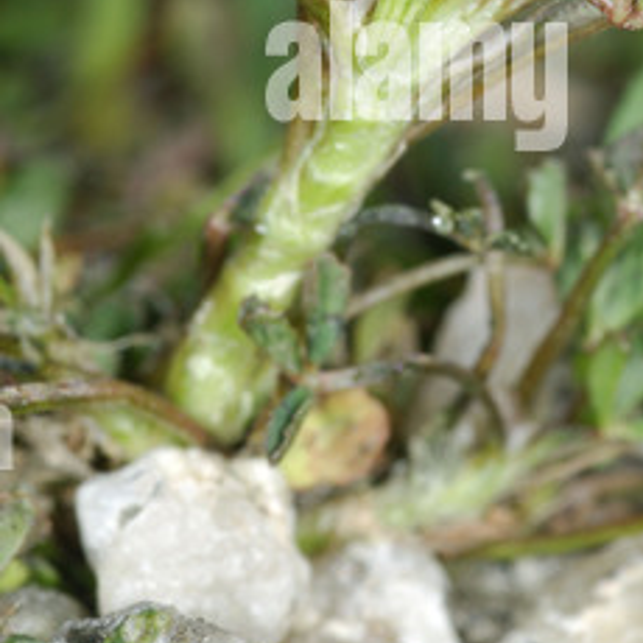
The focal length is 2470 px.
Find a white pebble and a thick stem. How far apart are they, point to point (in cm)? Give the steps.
White pebble: pixel (197, 540), depth ~ 7.2 cm
Thick stem: pixel (275, 272), depth ~ 7.4 cm
Offset across the image ~ 0.8 cm
Depth offset = 7.4 - 7.2 = 0.2 cm
Total distance = sqrt(offset across the image**2 + depth offset**2) = sqrt(0.8**2 + 0.2**2) = 0.8 cm
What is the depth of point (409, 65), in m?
0.069
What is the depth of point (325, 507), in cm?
7.8
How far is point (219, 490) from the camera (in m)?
0.074
